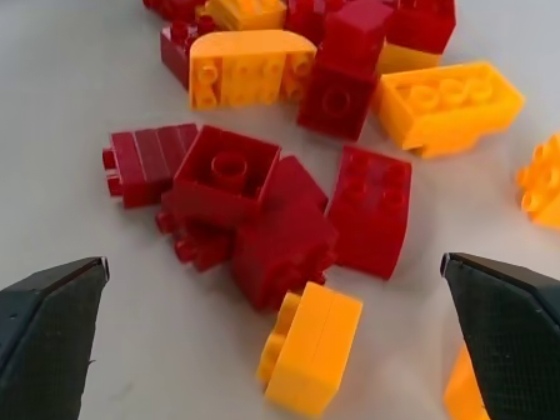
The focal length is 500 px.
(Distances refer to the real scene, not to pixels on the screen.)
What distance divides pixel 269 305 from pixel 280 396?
0.111 feet

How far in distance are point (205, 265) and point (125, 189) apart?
0.04 metres

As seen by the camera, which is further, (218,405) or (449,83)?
(449,83)

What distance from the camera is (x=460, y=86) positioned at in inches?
8.84

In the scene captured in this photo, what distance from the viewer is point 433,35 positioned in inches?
10.04

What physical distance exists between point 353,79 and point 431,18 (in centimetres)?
6.6

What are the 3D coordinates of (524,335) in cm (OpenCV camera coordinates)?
(3.8, 1.9, 7.6)

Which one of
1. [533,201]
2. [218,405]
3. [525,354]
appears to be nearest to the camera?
[525,354]

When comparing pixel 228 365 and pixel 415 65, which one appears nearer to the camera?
pixel 228 365

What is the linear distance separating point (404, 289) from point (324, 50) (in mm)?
116

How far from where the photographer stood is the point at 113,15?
0.27 metres

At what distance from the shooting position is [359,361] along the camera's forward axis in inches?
6.42

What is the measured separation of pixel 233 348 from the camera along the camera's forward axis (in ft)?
0.53

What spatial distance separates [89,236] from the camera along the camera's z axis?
0.591 ft

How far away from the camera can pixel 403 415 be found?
153 mm

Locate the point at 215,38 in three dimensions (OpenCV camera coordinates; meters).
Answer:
(-0.030, -0.078, 0.227)

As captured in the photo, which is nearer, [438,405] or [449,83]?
[438,405]

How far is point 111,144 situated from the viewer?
19.3 cm

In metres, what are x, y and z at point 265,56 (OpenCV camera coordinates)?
(-0.007, -0.069, 0.225)

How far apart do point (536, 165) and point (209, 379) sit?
0.16 m

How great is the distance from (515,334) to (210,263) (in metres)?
0.12

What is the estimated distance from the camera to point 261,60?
22.6cm

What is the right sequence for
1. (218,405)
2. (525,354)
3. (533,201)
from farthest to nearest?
(533,201), (218,405), (525,354)
